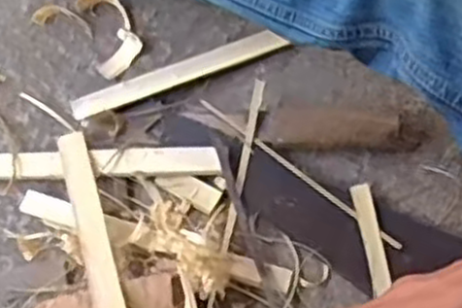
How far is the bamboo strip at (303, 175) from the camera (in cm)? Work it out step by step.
Edge pixels: (202, 98), (403, 247)
True span ≈ 23.0 cm
Apparent span = √((403 - 202)² + (247 - 98)²) = 250 px
Focal length ≈ 750 px
Distance = focal length × true span / apparent span = 750 × 23.0 / 250 = 69.0 cm
